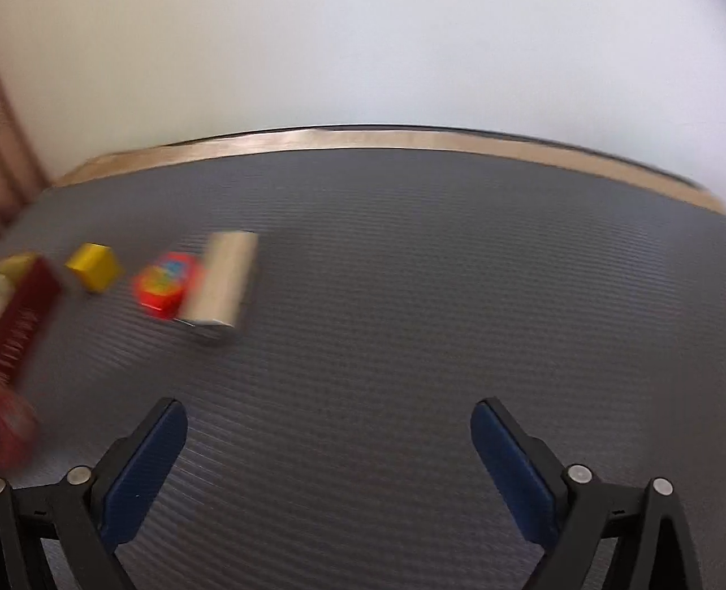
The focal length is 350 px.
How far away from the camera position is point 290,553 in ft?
0.387

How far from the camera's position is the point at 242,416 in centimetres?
16.4

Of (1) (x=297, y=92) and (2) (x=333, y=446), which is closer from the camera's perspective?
(2) (x=333, y=446)

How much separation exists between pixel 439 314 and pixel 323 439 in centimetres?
9.5

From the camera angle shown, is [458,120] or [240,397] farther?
[458,120]

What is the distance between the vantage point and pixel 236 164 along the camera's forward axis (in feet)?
1.172

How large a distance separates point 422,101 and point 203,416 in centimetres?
39.3

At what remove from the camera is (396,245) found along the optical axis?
9.37 inches

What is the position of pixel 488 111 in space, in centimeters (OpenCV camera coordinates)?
(15.3, -21.6, 35.4)

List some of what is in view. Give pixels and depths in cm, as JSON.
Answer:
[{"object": "yellow block", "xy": [95, 266], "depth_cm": 23.0}, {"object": "grey honeycomb mat", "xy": [444, 313], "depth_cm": 19.7}]

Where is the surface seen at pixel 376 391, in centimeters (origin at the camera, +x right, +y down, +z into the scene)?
(0.7, 4.8, 16.9)

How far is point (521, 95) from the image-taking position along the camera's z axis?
1.071ft

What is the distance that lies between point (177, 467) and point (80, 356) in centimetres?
13.5

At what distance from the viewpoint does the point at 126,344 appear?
200mm

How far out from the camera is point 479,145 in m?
0.329

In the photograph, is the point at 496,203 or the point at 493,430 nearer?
the point at 493,430

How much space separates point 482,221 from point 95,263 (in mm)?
315

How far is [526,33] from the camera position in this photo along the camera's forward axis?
10.55 inches
